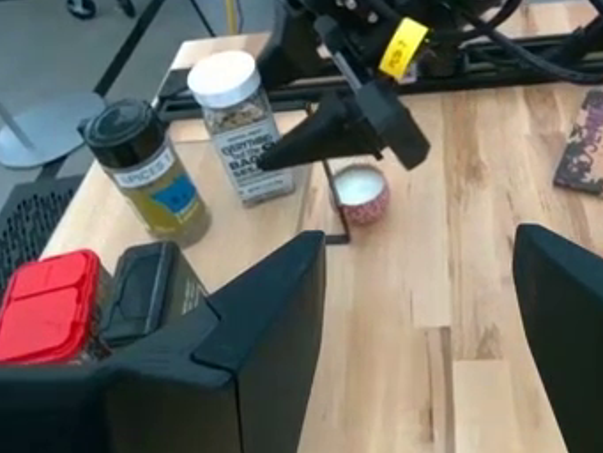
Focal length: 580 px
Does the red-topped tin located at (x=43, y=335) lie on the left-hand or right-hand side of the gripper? left
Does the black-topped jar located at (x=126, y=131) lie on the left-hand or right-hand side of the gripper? left
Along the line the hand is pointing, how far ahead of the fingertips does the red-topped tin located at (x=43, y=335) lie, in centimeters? ~13.4 centimeters
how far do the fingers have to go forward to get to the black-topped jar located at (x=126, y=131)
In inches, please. ~9.1 inches
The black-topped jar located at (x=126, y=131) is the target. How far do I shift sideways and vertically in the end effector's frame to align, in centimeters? 15.9 centimeters to the left, 4.7 centimeters down
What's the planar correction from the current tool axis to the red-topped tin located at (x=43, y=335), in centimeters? 17.1 centimeters to the left, 12.1 centimeters down
